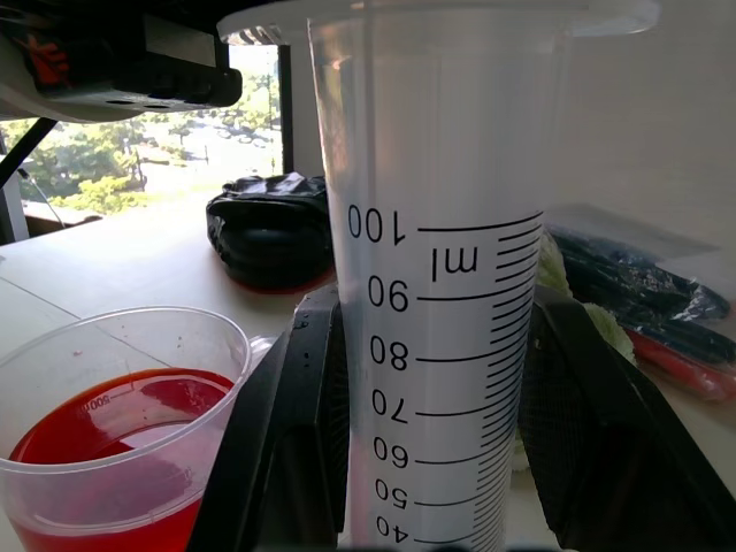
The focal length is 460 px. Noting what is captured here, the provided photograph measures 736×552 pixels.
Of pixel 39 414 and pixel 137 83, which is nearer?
pixel 137 83

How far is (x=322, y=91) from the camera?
6.5 centimetres

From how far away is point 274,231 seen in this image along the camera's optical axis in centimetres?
45.9

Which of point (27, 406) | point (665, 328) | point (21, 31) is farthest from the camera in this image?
point (665, 328)

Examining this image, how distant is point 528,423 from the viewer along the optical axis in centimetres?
7.8

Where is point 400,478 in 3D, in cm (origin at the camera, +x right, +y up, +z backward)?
(0.7, -3.6, -8.1)

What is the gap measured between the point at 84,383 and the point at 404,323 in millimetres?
195

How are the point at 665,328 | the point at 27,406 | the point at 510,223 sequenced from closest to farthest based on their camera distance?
the point at 510,223, the point at 27,406, the point at 665,328

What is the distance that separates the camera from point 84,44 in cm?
8.4

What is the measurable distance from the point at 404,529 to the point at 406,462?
1.5cm

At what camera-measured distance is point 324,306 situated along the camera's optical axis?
79 millimetres

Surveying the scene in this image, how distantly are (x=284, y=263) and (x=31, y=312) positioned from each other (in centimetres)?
23.8

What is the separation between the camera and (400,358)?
0.232 feet

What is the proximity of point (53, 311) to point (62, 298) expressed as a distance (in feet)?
0.08

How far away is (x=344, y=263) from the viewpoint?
2.82 inches

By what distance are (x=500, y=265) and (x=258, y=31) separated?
0.182 ft

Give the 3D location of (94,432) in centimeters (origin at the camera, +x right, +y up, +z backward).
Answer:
(-12.0, -7.0, -20.1)

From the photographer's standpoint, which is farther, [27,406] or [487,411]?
[27,406]

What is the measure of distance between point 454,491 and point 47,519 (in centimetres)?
12.8

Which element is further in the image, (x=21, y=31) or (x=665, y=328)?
(x=665, y=328)

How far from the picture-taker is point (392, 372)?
2.86 inches

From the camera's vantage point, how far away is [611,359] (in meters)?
0.06

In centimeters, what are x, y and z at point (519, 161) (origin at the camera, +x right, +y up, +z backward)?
(2.1, 1.5, -6.1)
